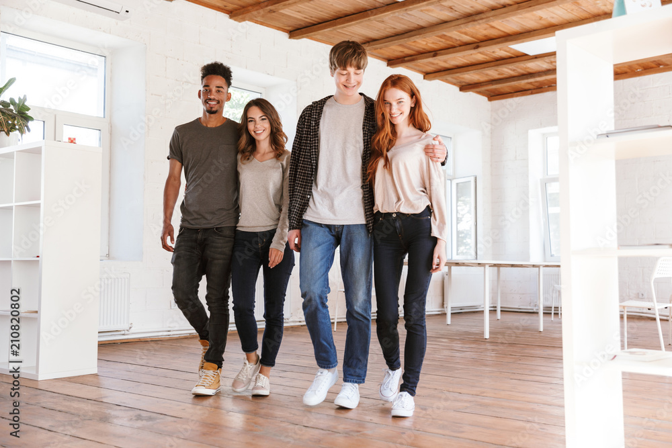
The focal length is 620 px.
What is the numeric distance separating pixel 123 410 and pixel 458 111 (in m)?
6.47

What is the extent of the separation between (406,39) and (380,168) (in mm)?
4027

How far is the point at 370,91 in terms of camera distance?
22.1ft

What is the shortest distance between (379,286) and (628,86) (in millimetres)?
6130

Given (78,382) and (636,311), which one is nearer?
(78,382)

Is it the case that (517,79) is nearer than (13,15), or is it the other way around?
(13,15)

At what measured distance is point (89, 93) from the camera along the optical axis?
4.96 metres

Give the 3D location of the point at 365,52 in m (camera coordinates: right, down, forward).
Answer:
(0.11, -0.65, 2.37)

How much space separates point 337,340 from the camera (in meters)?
4.79

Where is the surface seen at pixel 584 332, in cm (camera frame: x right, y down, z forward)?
(71, 31, 176)

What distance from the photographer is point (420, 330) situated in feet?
7.63

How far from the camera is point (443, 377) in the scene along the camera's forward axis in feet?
10.3

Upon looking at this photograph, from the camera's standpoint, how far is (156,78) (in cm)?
486

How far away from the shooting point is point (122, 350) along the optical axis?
4.18 m

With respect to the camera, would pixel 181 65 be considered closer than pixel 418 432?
No

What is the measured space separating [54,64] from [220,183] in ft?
9.51

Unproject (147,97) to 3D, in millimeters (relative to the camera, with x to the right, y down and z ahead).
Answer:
(-1456, -976, 4801)

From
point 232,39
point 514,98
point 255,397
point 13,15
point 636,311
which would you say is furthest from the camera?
point 514,98

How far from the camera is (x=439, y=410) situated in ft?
7.89

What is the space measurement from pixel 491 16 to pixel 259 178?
3.70 meters

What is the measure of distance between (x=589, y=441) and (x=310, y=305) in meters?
1.10

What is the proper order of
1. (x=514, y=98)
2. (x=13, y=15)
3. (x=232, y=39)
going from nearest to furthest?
(x=13, y=15) → (x=232, y=39) → (x=514, y=98)

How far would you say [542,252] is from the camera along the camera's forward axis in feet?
26.7
